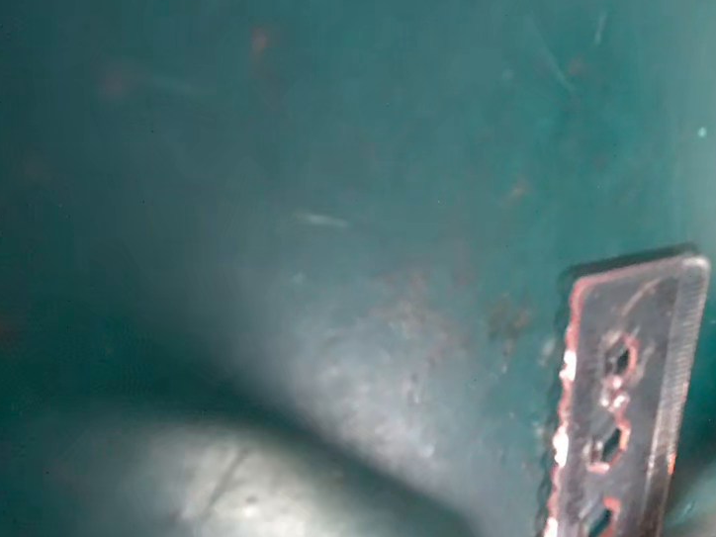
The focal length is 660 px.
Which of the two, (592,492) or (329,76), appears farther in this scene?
(592,492)

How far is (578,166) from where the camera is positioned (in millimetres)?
81

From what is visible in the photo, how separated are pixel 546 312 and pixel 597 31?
1.26 inches

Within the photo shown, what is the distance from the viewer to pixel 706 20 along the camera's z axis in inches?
3.38

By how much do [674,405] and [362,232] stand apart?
0.229 feet

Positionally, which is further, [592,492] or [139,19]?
[592,492]

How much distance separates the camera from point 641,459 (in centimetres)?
10.3

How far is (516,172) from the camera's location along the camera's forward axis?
0.077 meters

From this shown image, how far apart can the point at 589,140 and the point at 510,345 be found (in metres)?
0.026

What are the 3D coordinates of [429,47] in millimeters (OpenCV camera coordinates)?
(8, -20, 68)

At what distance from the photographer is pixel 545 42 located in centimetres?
7.4

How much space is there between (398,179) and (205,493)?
34 millimetres

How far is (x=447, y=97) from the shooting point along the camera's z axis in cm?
7.0

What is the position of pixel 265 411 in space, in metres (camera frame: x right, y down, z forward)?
(-0.008, 0.013, 0.068)

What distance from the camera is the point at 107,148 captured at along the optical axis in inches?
2.26

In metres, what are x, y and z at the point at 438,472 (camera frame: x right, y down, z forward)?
(0.010, 0.024, 0.082)

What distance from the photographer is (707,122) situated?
0.299ft

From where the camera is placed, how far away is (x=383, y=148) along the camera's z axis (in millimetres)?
68

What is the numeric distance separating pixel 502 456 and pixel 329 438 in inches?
1.07

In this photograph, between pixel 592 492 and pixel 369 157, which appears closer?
pixel 369 157
